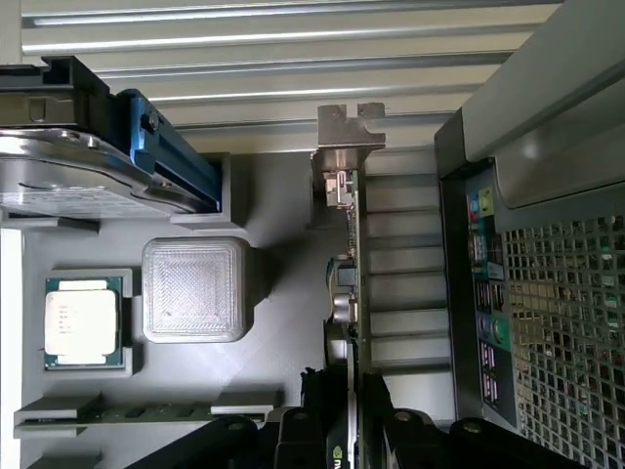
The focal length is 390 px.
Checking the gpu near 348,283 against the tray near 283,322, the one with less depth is the gpu.
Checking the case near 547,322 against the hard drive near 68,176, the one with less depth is the hard drive.
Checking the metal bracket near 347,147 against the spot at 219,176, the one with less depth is the metal bracket near 347,147.
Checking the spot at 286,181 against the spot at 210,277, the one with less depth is the spot at 210,277.
